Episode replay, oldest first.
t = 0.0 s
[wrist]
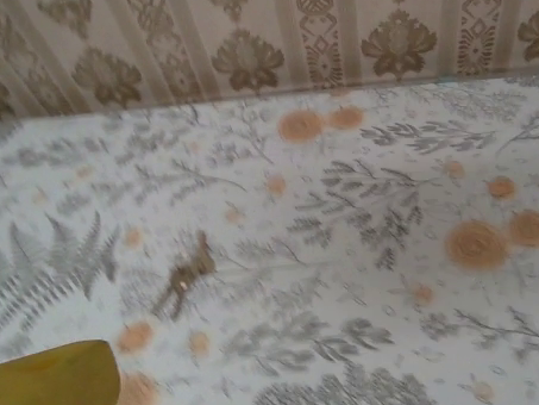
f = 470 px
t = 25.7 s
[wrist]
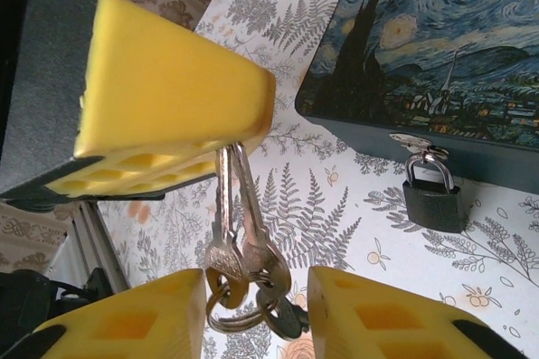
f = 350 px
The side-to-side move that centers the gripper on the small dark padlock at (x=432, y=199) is 10 cm to the right.
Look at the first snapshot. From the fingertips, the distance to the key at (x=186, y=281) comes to 26 cm.
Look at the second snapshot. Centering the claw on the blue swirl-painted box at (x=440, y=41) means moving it 10 cm to the right and 5 cm up.
